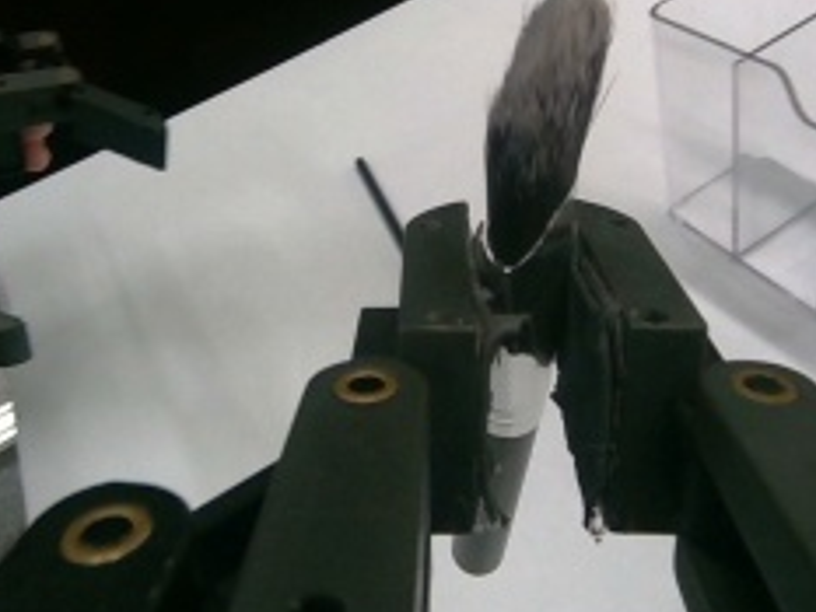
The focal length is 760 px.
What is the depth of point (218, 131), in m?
0.491
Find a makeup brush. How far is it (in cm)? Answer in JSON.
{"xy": [544, 103], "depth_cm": 8.2}
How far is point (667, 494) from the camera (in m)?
0.079
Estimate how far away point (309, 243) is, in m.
0.388
